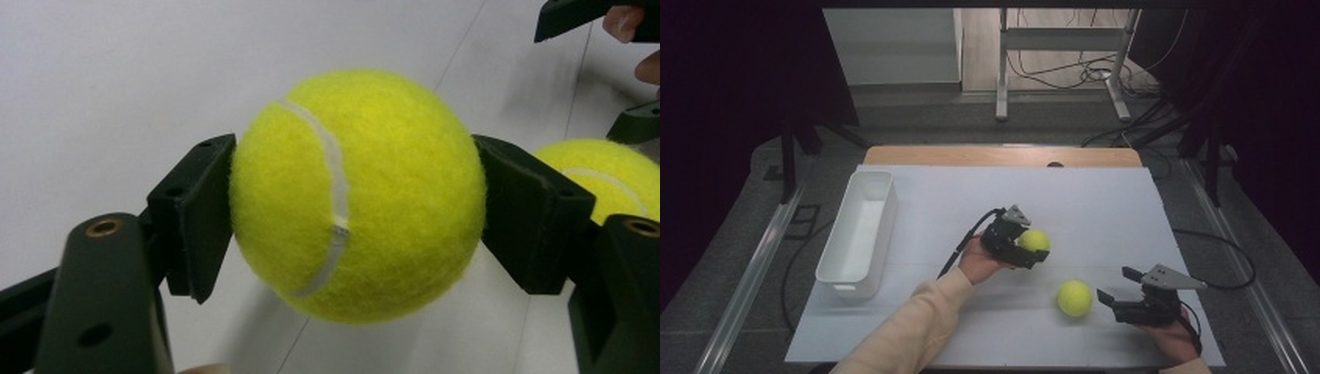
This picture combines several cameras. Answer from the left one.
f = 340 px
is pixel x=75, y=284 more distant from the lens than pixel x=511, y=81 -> No.
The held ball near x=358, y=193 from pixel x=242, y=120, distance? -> 13.3 centimetres.
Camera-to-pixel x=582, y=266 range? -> 7.3 centimetres.
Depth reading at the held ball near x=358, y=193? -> 7.2 centimetres.
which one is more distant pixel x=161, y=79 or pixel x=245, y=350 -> Pixel x=161, y=79.
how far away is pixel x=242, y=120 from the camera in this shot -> 18.7 centimetres.
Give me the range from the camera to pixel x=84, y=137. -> 16.6 centimetres.
